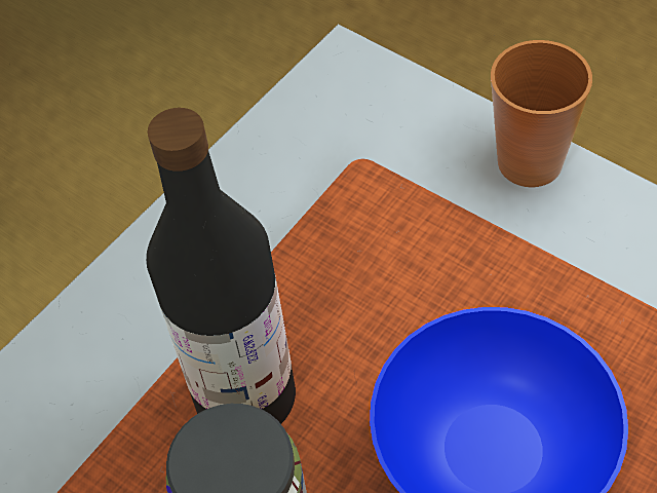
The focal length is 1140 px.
Looking at this photo, what's the depth of the bottle seen at [215, 278]? In cm, please. Leave out the unit.
66.8
How far is the cup seen at [537, 87] from the bowl seen at [498, 408]? In cm, please. Leave out the unit.
27.1
I'm checking: point [439, 4] further than 97 centimetres from the camera?
yes
Camera distance of the bowl seen at [498, 408]? In cm, please. Leave out the unit.
82.7
If I'm looking through this camera, how far away is the cup seen at [537, 87]? In cm, please. Leave out the unit.
93.0
Can you tell how far point [650, 213] is from the camera? In cm, please. Leave out the unit.
92.4
Depth estimate for point [393, 423], please. In cm, please. Leave out the unit.
80.0
Guess how far point [302, 434] is from the lens. In cm, please. Leave out the unit.
82.9
